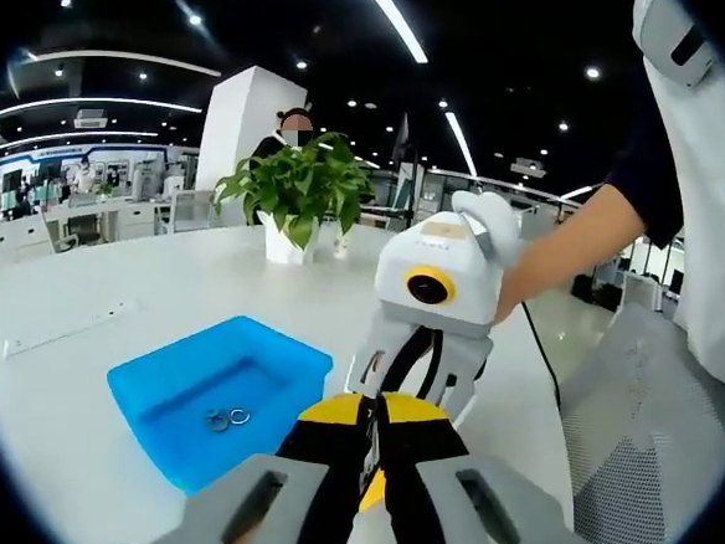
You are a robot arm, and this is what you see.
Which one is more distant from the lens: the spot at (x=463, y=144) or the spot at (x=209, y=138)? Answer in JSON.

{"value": "spot at (x=463, y=144)"}

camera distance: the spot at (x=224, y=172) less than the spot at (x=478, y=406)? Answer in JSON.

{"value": false}

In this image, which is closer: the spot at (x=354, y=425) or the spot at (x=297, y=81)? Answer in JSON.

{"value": "spot at (x=354, y=425)"}

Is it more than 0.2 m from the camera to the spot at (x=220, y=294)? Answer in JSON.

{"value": true}

